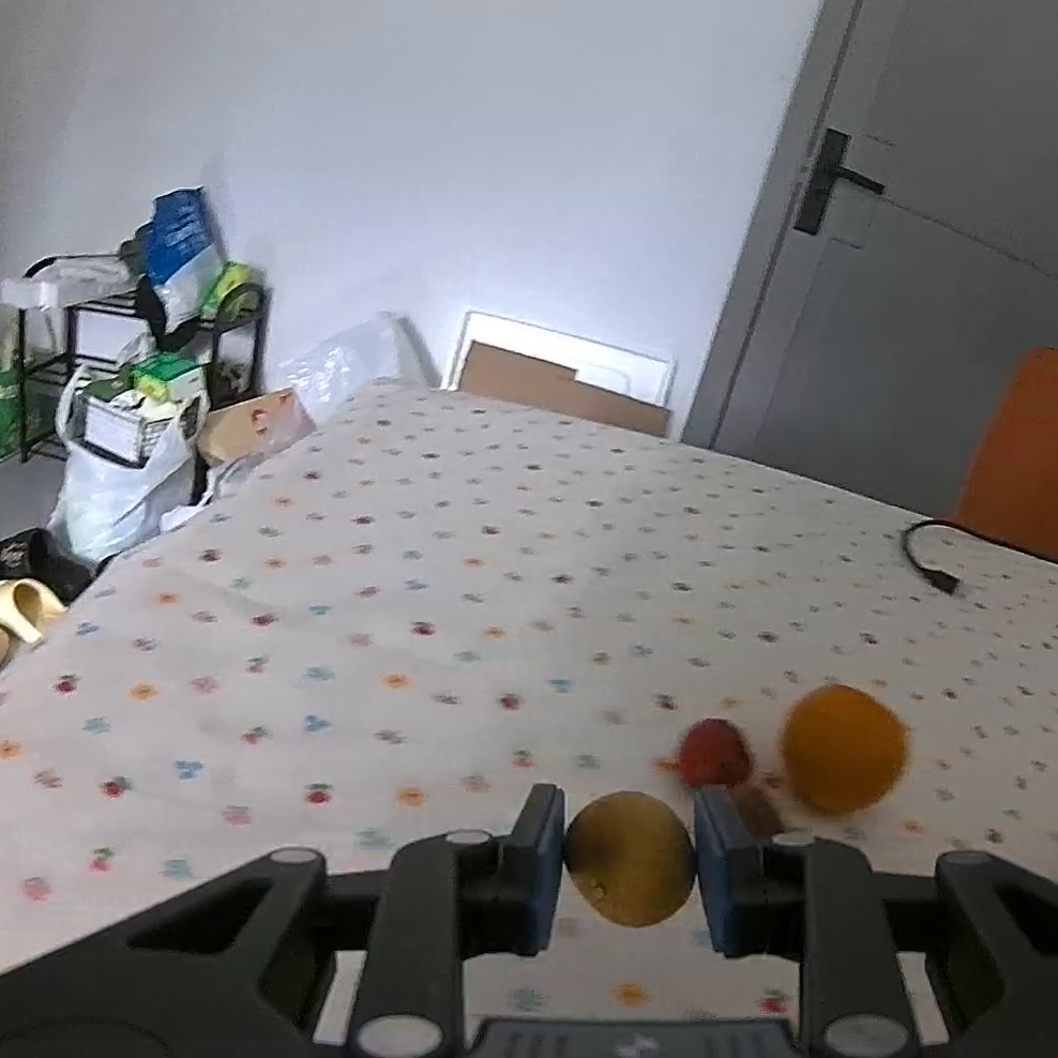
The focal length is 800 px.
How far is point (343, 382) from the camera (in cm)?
144.3
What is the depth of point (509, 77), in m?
1.336
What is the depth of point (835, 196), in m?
1.435
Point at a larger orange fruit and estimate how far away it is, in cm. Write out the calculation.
Position in the image: (842, 743)
Endpoints: (813, 807), (869, 696)
Size in pixels = √((869 - 813)² + (807 - 696)²) = 124 px
Real size ≈ 3.9 cm
Depth = focal length · real size / size in pixels = 800 · 3.9 / 124 = 25.2 cm
